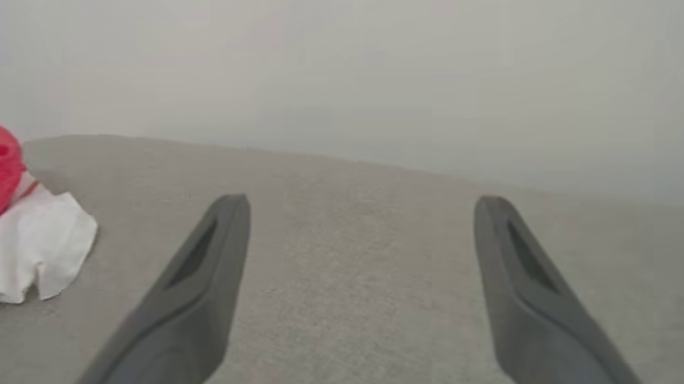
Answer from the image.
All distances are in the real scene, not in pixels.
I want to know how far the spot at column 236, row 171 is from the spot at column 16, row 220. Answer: That's roughly 149 mm.
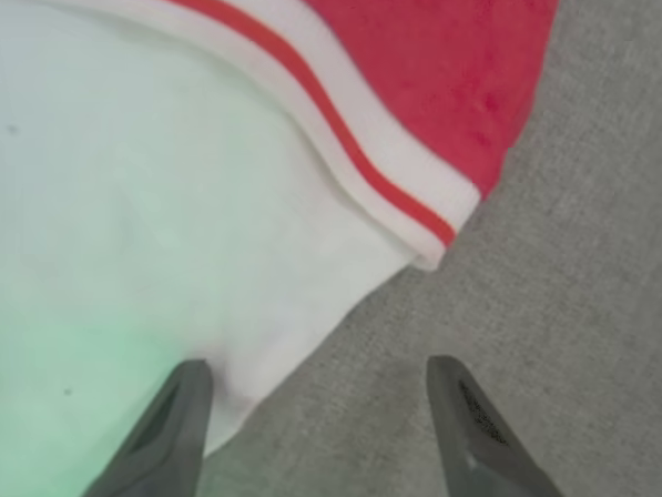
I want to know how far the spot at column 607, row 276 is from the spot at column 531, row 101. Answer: That's roughly 44 mm.
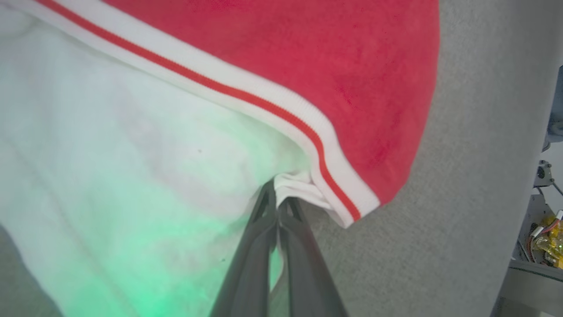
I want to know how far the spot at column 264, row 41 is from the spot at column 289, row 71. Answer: That's roughly 18 mm.
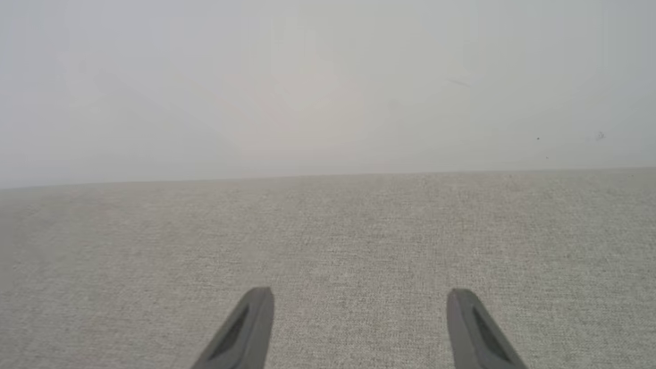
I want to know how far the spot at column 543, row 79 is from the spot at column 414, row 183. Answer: That's roughly 222 mm.
